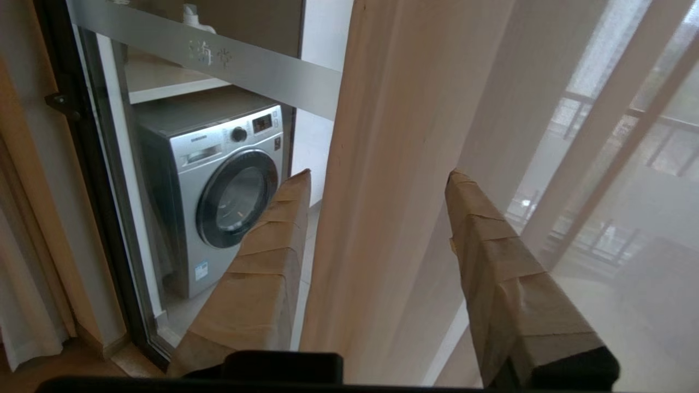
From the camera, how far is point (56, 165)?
36.0 inches
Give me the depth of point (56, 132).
34.9 inches
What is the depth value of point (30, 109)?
32.6 inches
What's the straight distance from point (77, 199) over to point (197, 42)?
27.7 inches
